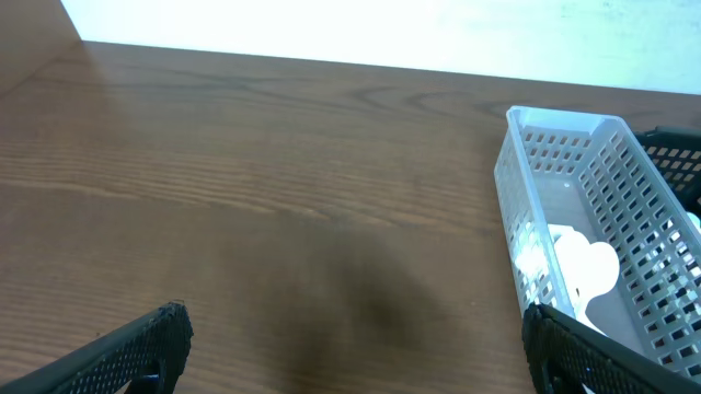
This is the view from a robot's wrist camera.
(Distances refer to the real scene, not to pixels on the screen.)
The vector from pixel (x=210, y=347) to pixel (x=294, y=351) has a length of 7.0 centimetres.
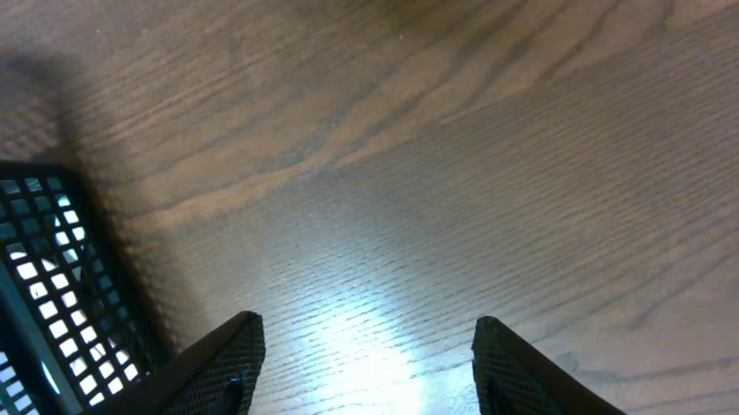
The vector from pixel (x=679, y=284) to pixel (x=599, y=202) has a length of 7.8 centimetres.
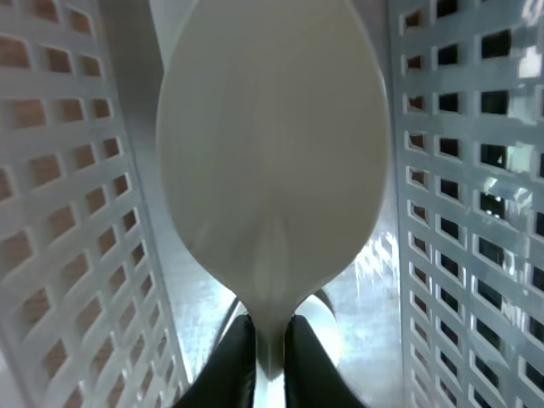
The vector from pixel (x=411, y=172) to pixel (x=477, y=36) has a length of 5.9 centimetres.
